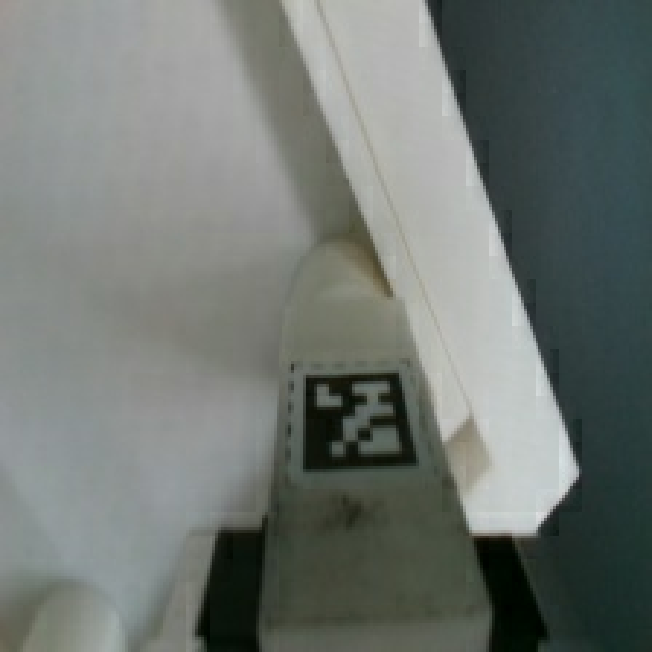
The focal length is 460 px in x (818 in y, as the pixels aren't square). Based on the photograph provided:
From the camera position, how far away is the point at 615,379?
163mm

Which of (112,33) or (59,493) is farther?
(59,493)

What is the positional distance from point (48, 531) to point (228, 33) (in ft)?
0.358

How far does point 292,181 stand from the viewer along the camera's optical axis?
137mm

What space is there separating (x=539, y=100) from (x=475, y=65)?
0.022 m

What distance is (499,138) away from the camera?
0.144m

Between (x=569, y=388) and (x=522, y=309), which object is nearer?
(x=522, y=309)

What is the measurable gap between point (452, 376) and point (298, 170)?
5.6 cm

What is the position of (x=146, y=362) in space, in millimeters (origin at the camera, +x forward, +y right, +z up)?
(144, -57, -7)

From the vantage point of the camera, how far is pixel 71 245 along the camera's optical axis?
0.136 m

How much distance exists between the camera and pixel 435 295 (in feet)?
0.394

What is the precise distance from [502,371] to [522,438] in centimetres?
1.4

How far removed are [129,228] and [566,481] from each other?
135mm

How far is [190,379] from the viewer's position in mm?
146

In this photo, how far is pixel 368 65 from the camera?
108 millimetres

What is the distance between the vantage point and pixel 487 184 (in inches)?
5.75

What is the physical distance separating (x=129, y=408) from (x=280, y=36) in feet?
0.264

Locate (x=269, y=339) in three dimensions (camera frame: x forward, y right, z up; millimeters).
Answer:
(145, -19, -3)

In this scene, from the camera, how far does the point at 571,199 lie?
14.9 centimetres

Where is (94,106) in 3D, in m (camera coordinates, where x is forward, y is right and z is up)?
(0.130, -0.066, 0.034)
